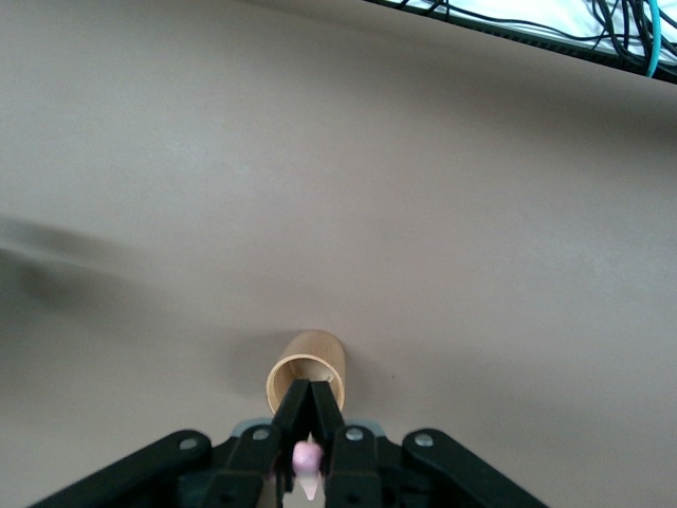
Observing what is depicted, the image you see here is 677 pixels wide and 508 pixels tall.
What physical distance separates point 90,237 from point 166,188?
124mm

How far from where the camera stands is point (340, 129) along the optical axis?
1.754ft

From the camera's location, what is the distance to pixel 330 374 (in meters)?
0.527

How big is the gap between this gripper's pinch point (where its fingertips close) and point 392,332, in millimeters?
391

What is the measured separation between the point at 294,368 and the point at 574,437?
1.272 feet

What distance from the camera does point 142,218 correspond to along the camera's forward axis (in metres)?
0.545

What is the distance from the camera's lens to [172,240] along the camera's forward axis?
1.791 feet

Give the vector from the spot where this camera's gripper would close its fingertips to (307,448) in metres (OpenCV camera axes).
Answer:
(0.001, -0.002, -0.041)

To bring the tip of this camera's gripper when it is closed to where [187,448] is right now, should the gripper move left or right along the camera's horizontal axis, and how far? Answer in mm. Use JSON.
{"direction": "left", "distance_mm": 30}

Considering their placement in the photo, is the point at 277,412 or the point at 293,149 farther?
the point at 293,149

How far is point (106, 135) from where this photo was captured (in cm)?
54.2

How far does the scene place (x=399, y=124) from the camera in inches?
20.97

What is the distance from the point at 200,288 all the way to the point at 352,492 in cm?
49.9

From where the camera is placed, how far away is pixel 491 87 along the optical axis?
52.8 cm

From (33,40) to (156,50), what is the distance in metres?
0.164

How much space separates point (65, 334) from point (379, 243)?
1.461 ft

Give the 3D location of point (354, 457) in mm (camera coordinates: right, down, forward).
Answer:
(4, 52, 104)

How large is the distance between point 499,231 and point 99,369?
571mm

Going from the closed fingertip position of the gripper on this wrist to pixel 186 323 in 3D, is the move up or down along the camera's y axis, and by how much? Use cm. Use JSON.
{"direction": "down", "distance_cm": 3.1}

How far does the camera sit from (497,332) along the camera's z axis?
1.776 feet

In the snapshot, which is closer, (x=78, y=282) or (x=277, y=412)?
(x=277, y=412)

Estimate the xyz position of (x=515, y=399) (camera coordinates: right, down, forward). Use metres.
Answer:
(0.234, 0.193, 0.545)

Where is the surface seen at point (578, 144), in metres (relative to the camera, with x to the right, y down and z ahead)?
(0.309, -0.145, 0.529)

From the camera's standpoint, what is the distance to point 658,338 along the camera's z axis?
537mm
